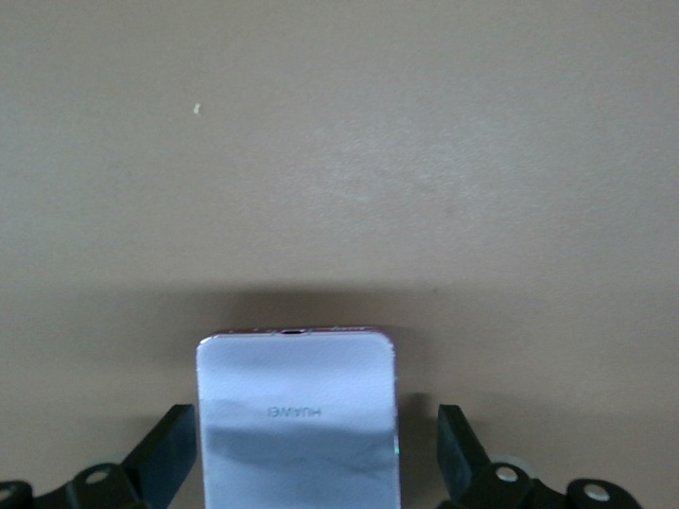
**The phone at pixel x=298, y=407 closer than 4 cm to the fingertips? True or false?**
true

